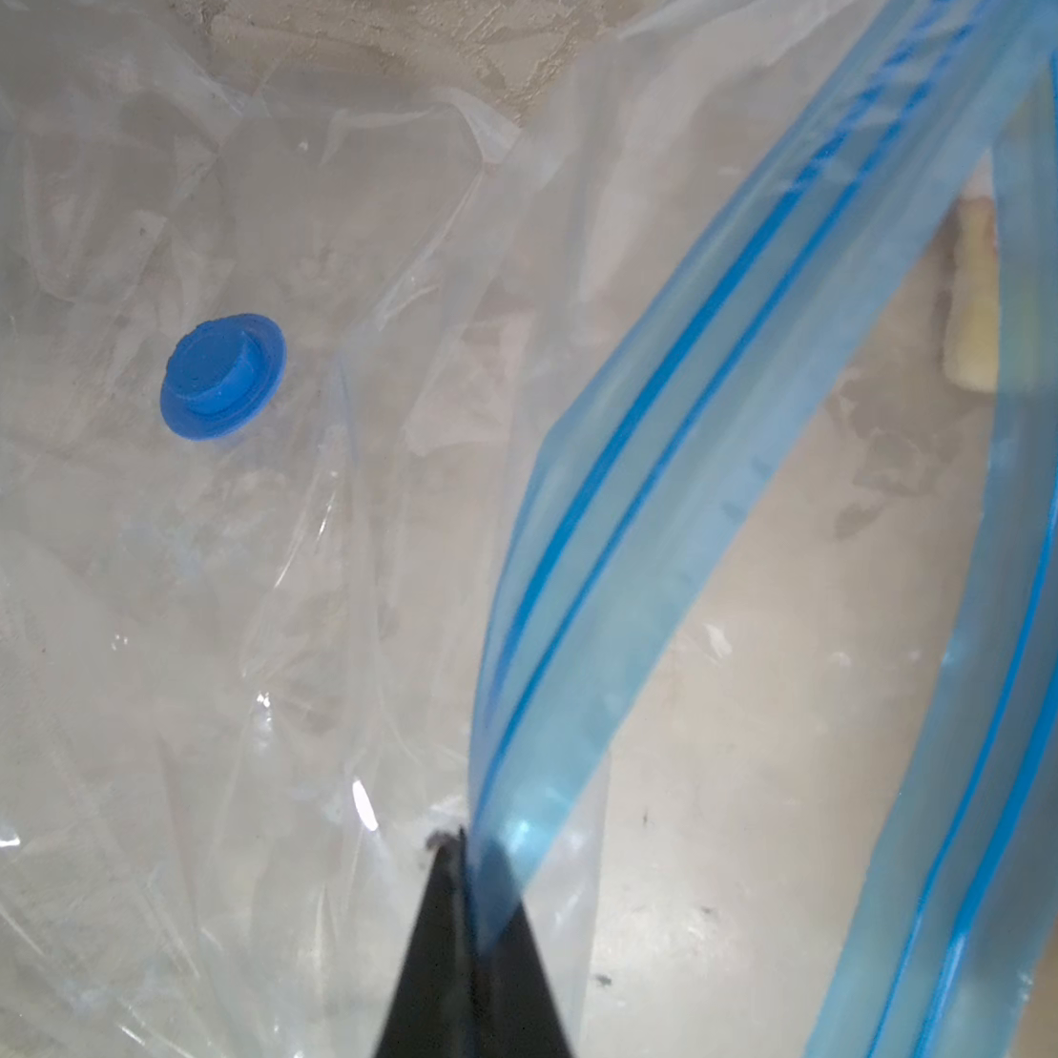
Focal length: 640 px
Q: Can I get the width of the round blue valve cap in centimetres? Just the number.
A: 5
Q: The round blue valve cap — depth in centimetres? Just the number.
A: 26
